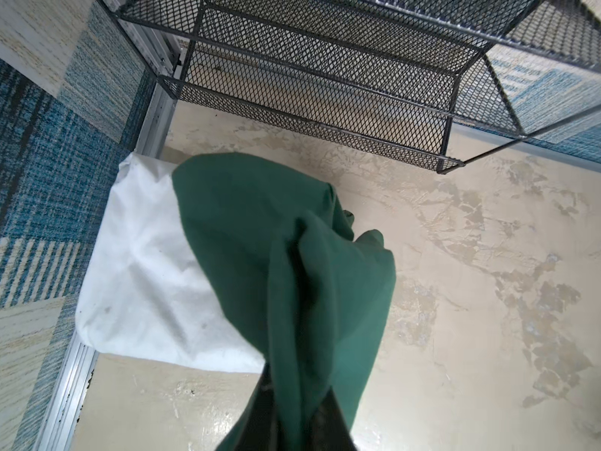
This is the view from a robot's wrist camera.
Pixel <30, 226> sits 26.3 centimetres from the camera.
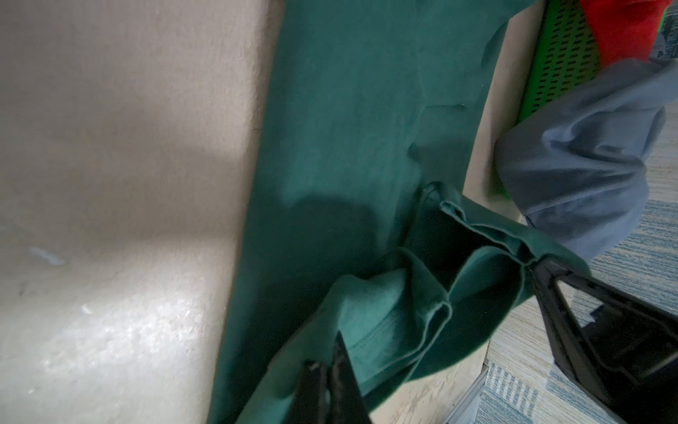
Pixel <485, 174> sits 30.7 centimetres from the camera.
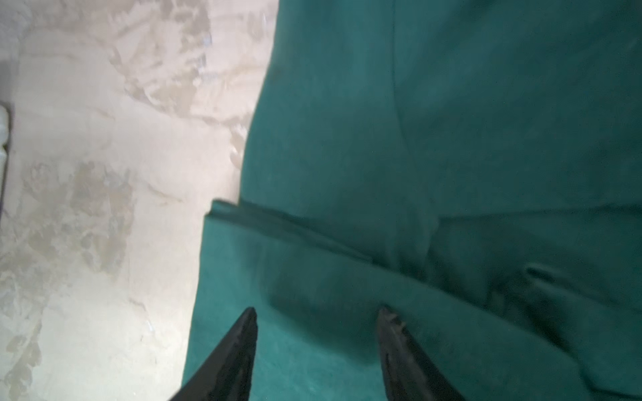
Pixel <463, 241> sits 10.7 centimetres from the camera.
